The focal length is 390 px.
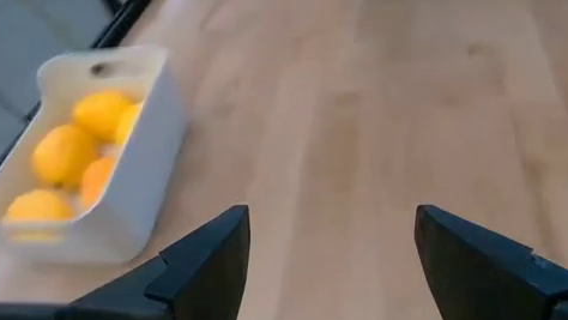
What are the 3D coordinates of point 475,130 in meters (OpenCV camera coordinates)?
(0.175, -0.027, 0.348)

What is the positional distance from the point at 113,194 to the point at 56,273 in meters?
0.11

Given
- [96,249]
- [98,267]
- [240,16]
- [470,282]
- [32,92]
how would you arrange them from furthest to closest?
[32,92] → [240,16] → [98,267] → [96,249] → [470,282]

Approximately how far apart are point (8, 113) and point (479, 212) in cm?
230.6

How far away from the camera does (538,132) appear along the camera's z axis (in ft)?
1.09

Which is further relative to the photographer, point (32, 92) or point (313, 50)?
point (32, 92)

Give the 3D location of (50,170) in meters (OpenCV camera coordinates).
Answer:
(-0.210, 0.010, 0.357)

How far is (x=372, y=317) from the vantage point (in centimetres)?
26.3

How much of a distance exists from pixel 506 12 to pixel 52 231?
51.0 cm

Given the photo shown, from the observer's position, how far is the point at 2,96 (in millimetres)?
2099

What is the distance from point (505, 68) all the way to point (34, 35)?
2832 mm

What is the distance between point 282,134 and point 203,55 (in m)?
0.19

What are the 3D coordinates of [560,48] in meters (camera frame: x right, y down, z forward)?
(0.290, -0.117, 0.393)

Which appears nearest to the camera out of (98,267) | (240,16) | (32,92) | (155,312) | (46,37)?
(155,312)

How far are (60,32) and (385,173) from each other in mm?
2680

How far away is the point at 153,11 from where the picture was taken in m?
0.60

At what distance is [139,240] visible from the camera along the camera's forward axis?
1.056 feet

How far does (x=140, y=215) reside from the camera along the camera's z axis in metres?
0.32

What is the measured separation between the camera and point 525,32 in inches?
16.47

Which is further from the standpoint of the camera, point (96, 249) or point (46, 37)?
point (46, 37)

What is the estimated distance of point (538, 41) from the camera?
15.98 inches

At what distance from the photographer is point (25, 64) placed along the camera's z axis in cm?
227.8

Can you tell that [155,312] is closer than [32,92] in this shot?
Yes
